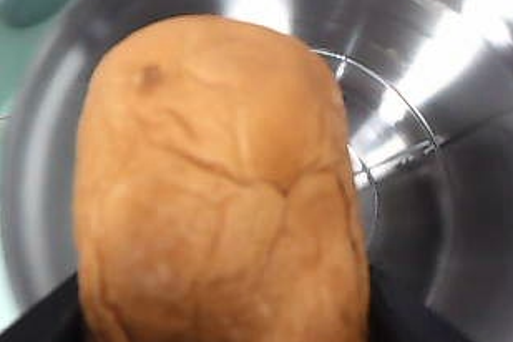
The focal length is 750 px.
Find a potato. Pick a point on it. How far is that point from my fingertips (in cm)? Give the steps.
Where the fingertips would meet: pixel (230, 295), depth: about 12.3 cm
Potato: pixel (226, 269), depth: about 10.3 cm
Ahead = object depth - fingertip depth = 10.3 - 12.3 = -2.0 cm
Right of the fingertips: about -0.1 cm
Down from the fingertips: about -0.8 cm
Total distance = sqrt(ahead^2 + right^2 + down^2) = sqrt((-2.0)^2 + (-0.1)^2 + (-0.8)^2) = 2.2 cm
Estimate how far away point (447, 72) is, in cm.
22.0
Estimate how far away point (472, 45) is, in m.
0.212
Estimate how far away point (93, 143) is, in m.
0.115
